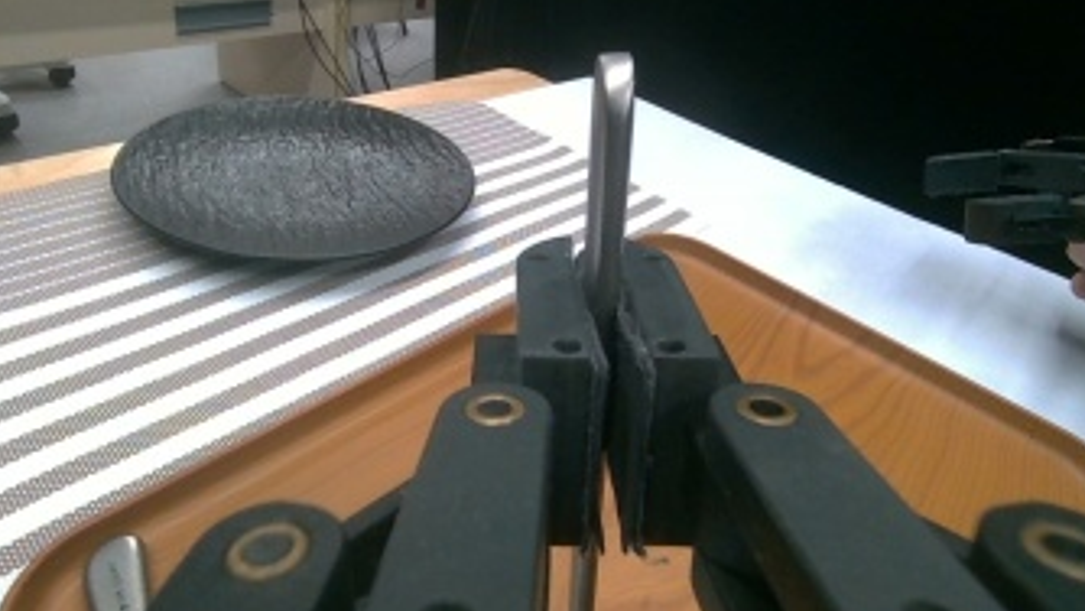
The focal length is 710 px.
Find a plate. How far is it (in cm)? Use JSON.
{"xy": [303, 180], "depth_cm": 43.9}
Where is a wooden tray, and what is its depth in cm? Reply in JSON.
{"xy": [969, 456], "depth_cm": 32.6}
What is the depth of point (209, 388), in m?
0.295
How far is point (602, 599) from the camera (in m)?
0.238
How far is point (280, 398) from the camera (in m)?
0.298
